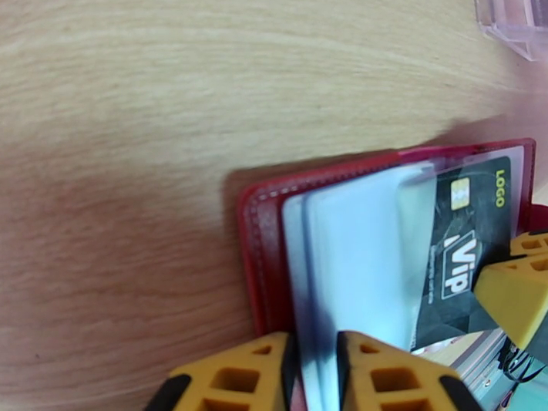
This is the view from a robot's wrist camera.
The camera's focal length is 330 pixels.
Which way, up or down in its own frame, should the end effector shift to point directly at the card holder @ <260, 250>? up
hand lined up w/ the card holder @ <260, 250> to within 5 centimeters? yep
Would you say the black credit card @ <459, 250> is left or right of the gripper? right
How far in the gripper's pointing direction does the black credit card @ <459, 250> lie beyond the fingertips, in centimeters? 3 centimeters
